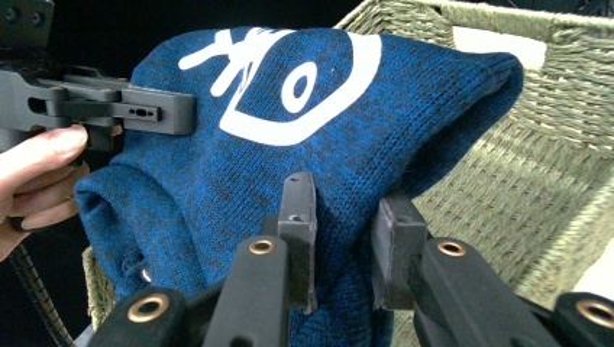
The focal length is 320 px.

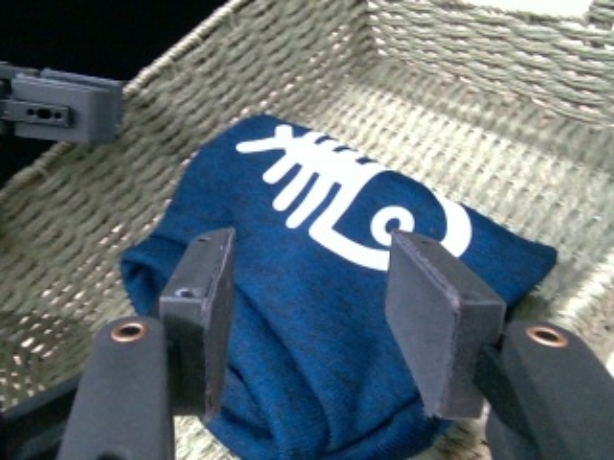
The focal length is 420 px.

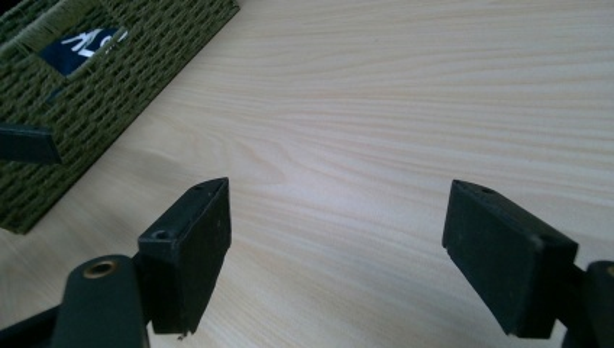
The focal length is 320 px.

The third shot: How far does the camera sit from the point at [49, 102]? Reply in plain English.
305 millimetres or so.
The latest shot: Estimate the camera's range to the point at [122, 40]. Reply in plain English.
I'd estimate 342 millimetres.
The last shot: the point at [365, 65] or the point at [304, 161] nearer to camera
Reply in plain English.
The closer one is the point at [304, 161].
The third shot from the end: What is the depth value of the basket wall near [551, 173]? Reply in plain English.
Approximately 262 millimetres.
